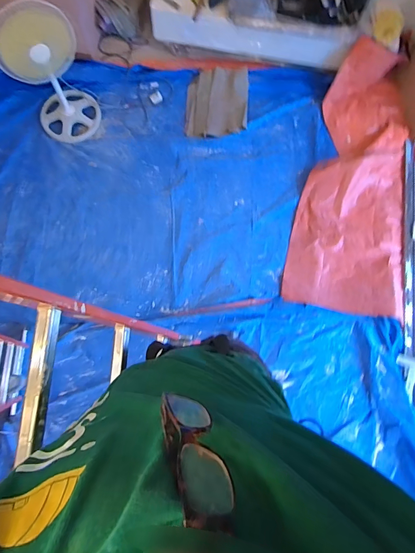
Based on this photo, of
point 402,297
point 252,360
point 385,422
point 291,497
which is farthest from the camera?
point 402,297

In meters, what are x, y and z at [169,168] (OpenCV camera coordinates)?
(-0.273, -0.785, 2.627)

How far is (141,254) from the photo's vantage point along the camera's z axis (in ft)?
8.09

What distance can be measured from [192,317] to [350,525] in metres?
2.13

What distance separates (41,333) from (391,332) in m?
2.32

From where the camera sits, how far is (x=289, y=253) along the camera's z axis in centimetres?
251.1

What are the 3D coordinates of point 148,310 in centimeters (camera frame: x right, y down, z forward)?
(-38.3, 22.3, 235.5)

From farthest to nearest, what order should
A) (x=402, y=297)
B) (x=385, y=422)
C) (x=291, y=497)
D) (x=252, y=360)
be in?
(x=402, y=297)
(x=385, y=422)
(x=252, y=360)
(x=291, y=497)

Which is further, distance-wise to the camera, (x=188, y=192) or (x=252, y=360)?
(x=188, y=192)

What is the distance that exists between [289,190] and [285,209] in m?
0.14

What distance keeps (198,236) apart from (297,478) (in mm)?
2298

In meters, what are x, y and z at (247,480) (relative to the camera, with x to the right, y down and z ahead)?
(0.029, 0.147, 0.260)

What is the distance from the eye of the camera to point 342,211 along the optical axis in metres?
2.58

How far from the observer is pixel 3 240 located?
243.6 centimetres

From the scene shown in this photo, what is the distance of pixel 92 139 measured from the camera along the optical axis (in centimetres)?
263.5

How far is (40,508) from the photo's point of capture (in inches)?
10.04

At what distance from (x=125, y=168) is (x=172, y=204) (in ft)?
1.44

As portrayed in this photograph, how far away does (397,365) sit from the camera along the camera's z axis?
229.4cm

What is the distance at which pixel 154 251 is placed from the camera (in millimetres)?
2484

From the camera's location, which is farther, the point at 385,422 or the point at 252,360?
the point at 385,422

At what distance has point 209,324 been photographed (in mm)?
2338

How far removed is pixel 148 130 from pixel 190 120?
1.081 ft
